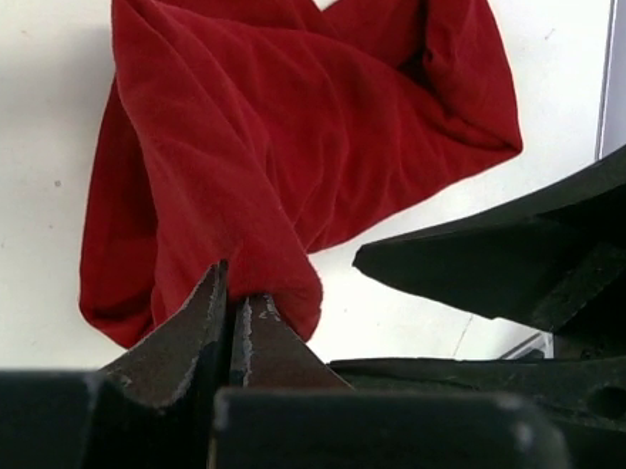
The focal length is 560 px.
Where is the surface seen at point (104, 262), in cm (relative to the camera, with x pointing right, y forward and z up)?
(-11.4, 29.6, -1.5)

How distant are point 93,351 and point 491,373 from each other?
0.789ft

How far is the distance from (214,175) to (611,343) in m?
0.14

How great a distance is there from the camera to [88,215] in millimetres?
289

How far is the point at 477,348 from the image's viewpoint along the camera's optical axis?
0.60 meters

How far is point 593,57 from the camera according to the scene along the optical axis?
0.62 m

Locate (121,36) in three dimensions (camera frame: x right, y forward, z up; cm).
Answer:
(-6.4, 17.8, 6.6)

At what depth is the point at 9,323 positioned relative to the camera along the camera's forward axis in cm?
27.7

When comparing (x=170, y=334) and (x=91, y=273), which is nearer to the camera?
(x=170, y=334)

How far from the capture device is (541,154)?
0.59m

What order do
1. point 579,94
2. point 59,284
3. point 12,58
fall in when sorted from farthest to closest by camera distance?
1. point 579,94
2. point 59,284
3. point 12,58

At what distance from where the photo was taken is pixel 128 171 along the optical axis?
0.950ft

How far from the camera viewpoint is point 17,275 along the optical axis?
10.81 inches

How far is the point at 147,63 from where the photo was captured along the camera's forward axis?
17.1cm

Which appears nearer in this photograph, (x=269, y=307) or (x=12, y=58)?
(x=269, y=307)

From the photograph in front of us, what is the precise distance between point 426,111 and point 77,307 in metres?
0.27

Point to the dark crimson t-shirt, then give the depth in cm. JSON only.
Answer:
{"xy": [292, 139], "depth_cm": 32.7}

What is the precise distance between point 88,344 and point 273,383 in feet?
0.88
